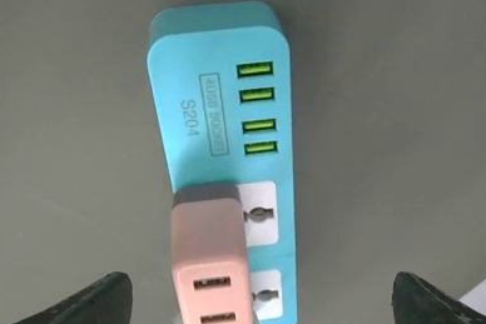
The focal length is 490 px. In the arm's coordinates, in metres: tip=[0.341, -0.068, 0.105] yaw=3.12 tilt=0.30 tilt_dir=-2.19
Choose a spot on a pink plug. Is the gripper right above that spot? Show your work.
Pink plug: pixel (208, 268)
Where the gripper would land: (246, 220)
Error right in the image ~ -0.015 m
Error up in the image ~ -0.005 m
Image right, in the arm's axes = (cos(yaw), sin(yaw)) = (cos(3.12), sin(3.12)) = (-1.000, 0.022)
Image up, in the arm's axes = (-sin(yaw), cos(yaw)) = (-0.022, -1.000)
Move = error right * image right + error up * image up = -0.015 * (-1.000, 0.022) + (-0.005) * (-0.022, -1.000) = (0.015, 0.005) m
Target = tip + move = (0.341, -0.068) + (0.015, 0.005) = (0.356, -0.063) m
Length of the move = sqrt(0.015**2 + 0.005**2) = 0.016 m
Lined up (within 0.02 m)? 0.016 < 0.02, so yes
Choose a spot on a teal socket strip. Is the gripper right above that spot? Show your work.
Teal socket strip: pixel (224, 73)
Where the gripper would land: (246, 220)
Error right in the image ~ -0.003 m
Error up in the image ~ 0.044 m
Image right, in the arm's axes = (cos(yaw), sin(yaw)) = (cos(3.12), sin(3.12)) = (-1.000, 0.022)
Image up, in the arm's axes = (-sin(yaw), cos(yaw)) = (-0.022, -1.000)
Move = error right * image right + error up * image up = -0.003 * (-1.000, 0.022) + 0.044 * (-0.022, -1.000) = (0.002, -0.044) m
Target = tip + move = (0.341, -0.068) + (0.002, -0.044) = (0.343, -0.112) m
Length of the move = sqrt(0.002**2 + (-0.044)**2) = 0.044 m
Lined up (within 0.02 m)? 0.044 >= 0.02, so no
